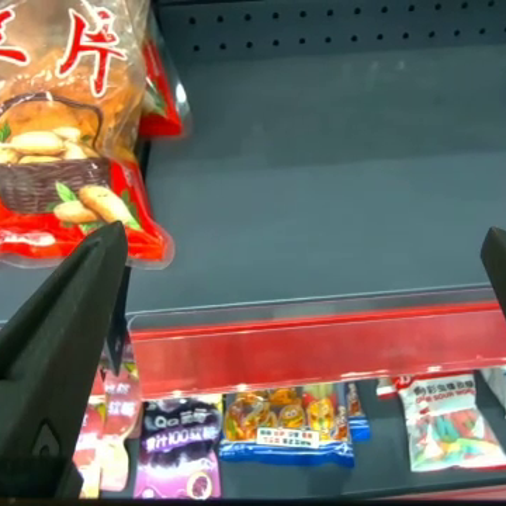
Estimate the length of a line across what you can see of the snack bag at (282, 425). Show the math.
Real size ≈ 14.6 cm
Opposite edges: (225, 425), (347, 425)
Size in pixels = 347 − 225 = 122 px
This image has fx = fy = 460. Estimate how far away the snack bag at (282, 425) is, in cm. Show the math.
Distance = focal length × real size ÷ size in pixels = 460 × 14.6 ÷ 122 = 55.0 cm
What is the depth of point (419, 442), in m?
0.53
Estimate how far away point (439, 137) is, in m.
0.33
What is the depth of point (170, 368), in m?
0.24
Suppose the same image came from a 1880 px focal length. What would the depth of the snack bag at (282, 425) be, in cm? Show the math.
Distance = focal length × real size ÷ size in pixels = 1880 × 14.6 ÷ 122 = 225.0 cm
